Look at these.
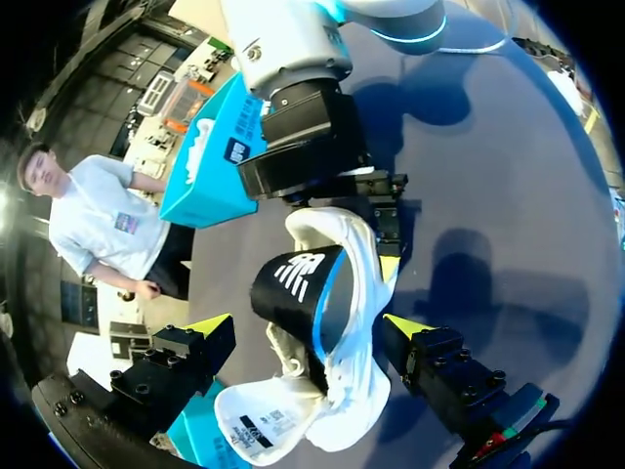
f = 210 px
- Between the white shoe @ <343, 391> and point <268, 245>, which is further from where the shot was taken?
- Point <268, 245>.
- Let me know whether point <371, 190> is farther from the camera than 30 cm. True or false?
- False.
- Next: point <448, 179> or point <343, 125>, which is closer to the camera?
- Point <343, 125>.
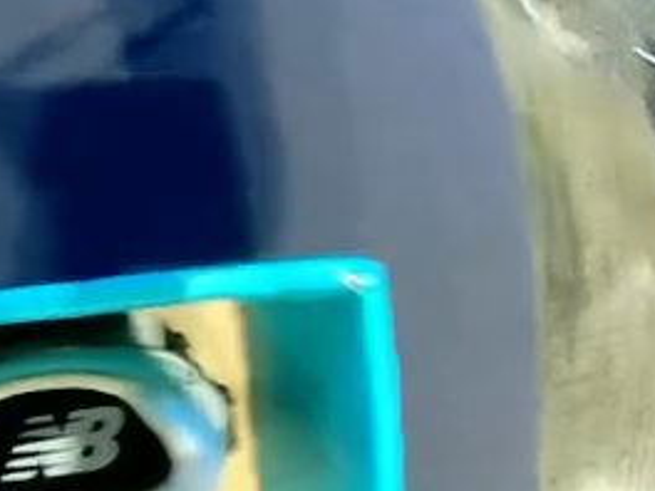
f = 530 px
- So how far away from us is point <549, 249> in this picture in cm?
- About 151.9 cm.
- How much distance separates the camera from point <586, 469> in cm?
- About 156.2 cm.
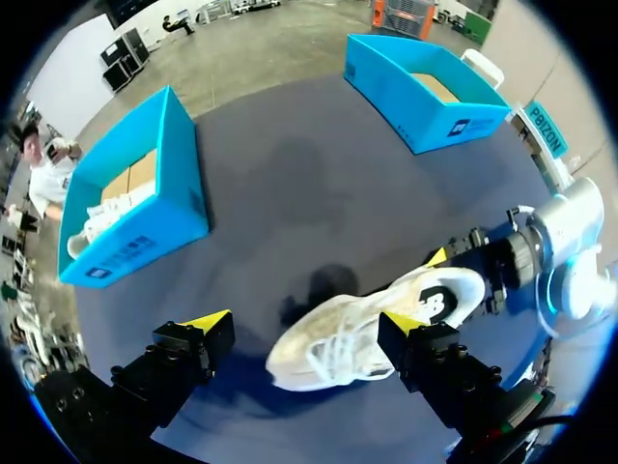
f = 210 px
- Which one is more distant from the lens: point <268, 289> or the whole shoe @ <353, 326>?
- Point <268, 289>.
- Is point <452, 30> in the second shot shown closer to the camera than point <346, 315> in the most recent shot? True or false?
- False.
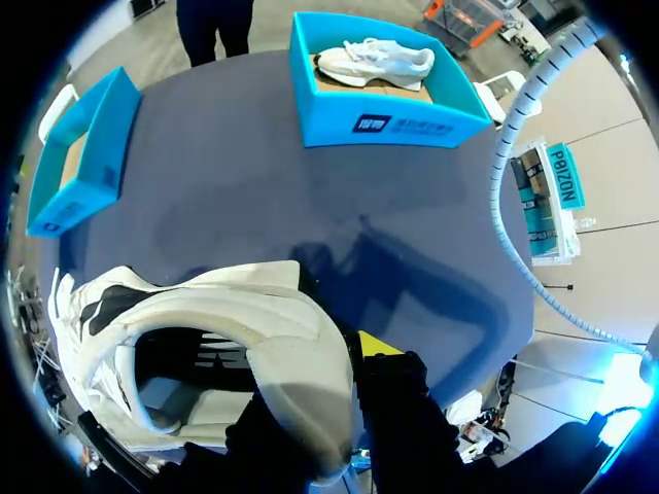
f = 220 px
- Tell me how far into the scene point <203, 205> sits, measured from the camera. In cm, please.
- About 30.2 cm.
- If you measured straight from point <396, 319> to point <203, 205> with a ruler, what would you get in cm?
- About 39.8 cm.
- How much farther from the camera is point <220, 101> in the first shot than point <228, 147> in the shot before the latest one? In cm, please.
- 11.7 cm.
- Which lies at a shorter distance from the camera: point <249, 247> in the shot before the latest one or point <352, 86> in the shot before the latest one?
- Point <249, 247> in the shot before the latest one.
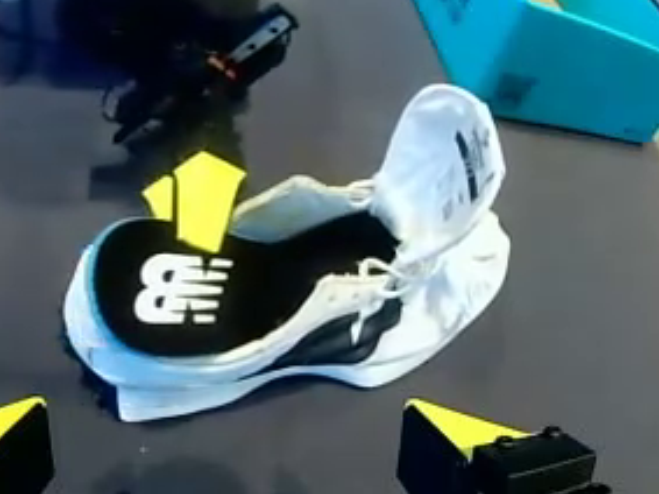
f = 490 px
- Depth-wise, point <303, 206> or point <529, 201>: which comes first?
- Point <303, 206>.
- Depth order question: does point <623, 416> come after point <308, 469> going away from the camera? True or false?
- True.
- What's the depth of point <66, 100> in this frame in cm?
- About 36.6 cm.
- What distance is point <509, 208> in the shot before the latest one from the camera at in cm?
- About 50.3 cm.
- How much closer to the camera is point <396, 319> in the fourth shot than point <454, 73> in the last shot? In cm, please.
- 10.1 cm.
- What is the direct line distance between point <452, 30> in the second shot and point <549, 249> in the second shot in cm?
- About 129.3 cm.
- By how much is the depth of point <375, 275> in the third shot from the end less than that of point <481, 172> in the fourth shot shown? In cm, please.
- 18.3 cm.
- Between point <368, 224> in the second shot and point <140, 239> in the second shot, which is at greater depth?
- Point <368, 224> in the second shot.
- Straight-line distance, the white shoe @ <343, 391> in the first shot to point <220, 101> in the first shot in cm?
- About 70.6 cm.
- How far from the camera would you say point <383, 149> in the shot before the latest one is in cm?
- About 39.4 cm.
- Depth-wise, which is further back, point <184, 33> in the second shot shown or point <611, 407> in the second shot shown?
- Point <611, 407> in the second shot shown.
